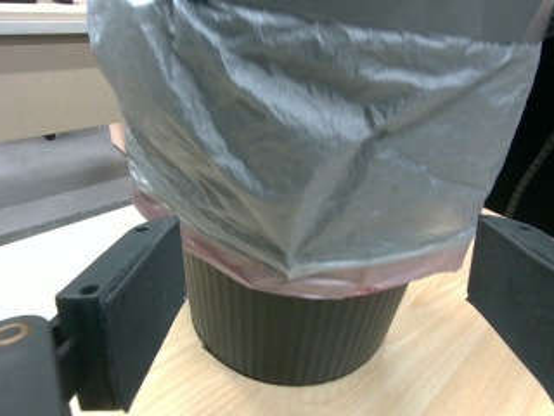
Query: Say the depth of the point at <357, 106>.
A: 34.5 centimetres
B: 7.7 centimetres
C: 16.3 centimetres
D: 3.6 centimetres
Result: C
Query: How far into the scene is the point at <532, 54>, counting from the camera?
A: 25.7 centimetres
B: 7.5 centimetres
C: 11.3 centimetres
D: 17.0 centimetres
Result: D
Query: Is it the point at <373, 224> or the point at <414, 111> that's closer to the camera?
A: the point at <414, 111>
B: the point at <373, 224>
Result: A
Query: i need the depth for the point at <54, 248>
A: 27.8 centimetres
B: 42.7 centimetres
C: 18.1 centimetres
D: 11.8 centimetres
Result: B
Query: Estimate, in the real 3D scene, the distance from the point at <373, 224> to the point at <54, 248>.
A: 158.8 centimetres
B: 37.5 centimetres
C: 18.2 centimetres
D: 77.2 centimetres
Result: B
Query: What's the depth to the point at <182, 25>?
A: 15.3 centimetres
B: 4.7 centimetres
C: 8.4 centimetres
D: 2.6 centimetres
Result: A
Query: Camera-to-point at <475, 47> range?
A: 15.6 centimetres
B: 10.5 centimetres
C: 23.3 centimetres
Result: A
